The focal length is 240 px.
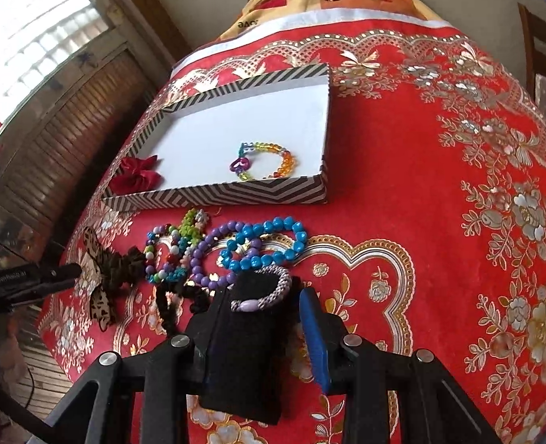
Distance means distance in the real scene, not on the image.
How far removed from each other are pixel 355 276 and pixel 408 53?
15.86 inches

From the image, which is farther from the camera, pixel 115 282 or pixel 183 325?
pixel 115 282

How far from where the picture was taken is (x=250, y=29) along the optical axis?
44.4cm

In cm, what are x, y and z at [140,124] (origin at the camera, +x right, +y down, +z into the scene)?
(-33.2, -25.3, 52.1)

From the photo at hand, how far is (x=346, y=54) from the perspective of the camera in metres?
0.351

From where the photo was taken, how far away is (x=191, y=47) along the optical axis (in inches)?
30.33

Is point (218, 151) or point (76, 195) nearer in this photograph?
point (218, 151)

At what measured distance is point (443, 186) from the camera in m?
0.180

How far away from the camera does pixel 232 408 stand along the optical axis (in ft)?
0.362

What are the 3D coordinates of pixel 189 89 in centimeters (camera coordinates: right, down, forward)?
(-19.0, -31.0, 48.5)

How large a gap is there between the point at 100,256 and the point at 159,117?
11.54 inches

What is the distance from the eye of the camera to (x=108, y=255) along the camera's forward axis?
0.850ft

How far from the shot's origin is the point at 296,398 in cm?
13.6

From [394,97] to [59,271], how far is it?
45.1 cm

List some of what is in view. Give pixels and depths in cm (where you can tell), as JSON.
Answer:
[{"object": "tablecloth", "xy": [437, 197], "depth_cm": 17.7}, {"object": "bead bracelet", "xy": [264, 161]}, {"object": "tray", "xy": [219, 194], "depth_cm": 22.9}, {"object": "bow", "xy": [139, 175], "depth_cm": 32.6}]

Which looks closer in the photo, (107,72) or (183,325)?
(183,325)

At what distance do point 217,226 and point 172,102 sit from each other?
17.33 inches

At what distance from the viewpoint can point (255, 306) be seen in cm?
14.4
